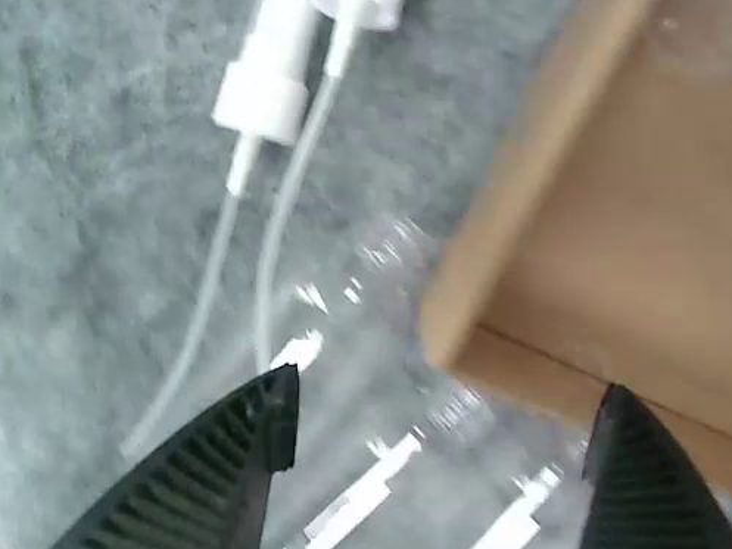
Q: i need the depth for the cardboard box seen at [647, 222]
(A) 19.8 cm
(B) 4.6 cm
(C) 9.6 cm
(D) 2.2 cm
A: (A) 19.8 cm
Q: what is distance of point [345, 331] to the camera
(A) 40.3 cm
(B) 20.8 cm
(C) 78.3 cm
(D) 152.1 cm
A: (B) 20.8 cm
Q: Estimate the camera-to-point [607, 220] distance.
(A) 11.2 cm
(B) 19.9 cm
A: (B) 19.9 cm
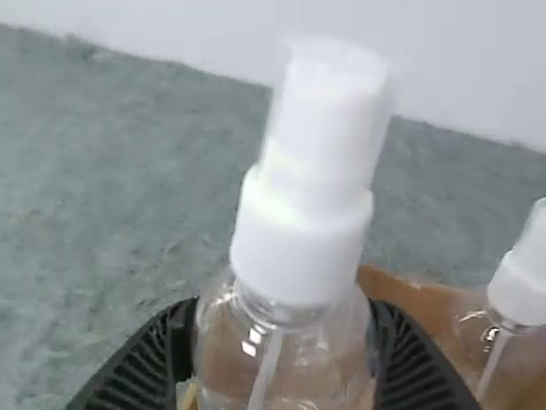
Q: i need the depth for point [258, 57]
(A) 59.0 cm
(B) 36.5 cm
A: (A) 59.0 cm
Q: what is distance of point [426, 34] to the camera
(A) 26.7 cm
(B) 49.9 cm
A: (B) 49.9 cm
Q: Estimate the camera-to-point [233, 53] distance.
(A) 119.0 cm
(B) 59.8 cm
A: (B) 59.8 cm
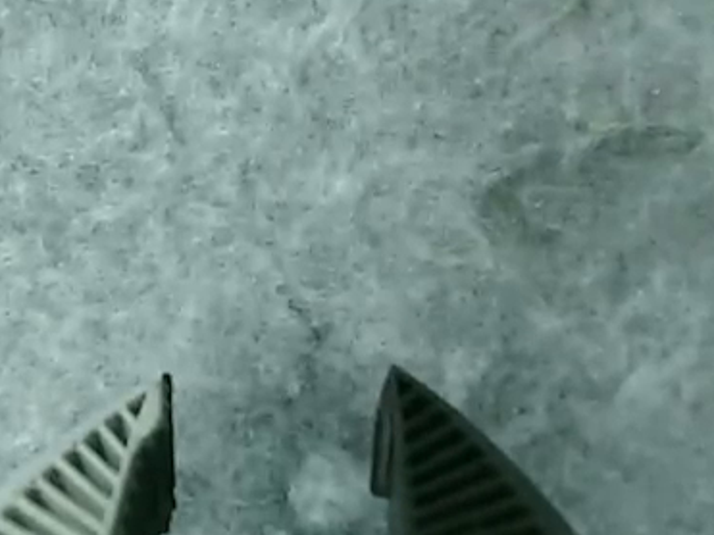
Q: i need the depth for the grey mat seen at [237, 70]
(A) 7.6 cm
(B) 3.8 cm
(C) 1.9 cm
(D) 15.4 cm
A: (D) 15.4 cm
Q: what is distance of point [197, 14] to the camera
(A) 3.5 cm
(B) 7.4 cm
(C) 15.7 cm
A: (C) 15.7 cm
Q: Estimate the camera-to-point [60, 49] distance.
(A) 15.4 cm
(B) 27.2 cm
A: (A) 15.4 cm
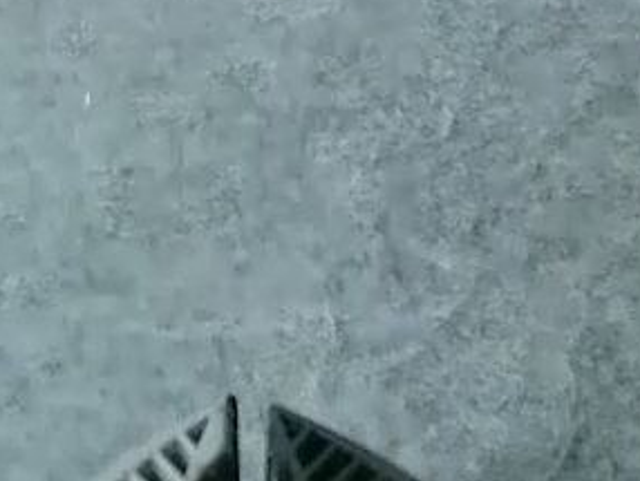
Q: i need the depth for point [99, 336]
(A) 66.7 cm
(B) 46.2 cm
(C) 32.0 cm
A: (C) 32.0 cm
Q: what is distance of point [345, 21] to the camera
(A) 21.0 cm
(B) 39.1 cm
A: (B) 39.1 cm
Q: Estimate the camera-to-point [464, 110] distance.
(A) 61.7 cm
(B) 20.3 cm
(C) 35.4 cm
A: (C) 35.4 cm
